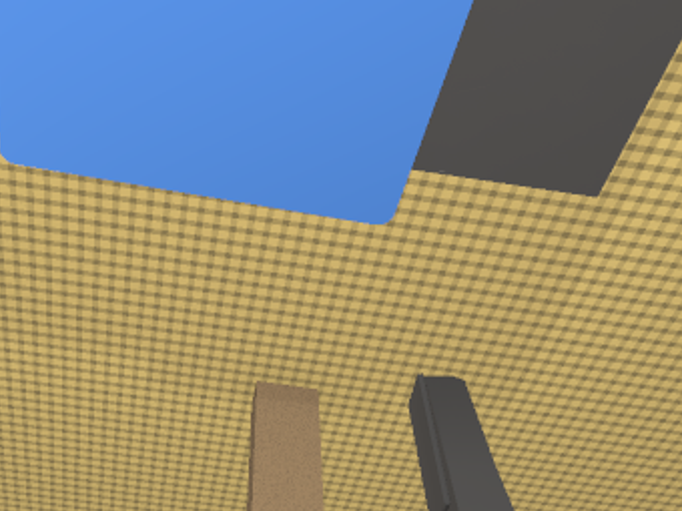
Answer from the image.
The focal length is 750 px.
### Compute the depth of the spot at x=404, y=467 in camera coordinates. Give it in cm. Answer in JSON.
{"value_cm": 194.5}

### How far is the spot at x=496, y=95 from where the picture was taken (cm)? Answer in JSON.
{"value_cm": 42.1}

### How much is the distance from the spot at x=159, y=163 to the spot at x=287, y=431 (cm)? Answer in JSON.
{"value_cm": 127.4}

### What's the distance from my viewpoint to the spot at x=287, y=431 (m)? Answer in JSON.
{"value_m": 1.627}

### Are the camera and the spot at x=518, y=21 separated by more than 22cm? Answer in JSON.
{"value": true}

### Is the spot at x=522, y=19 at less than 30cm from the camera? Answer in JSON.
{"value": false}

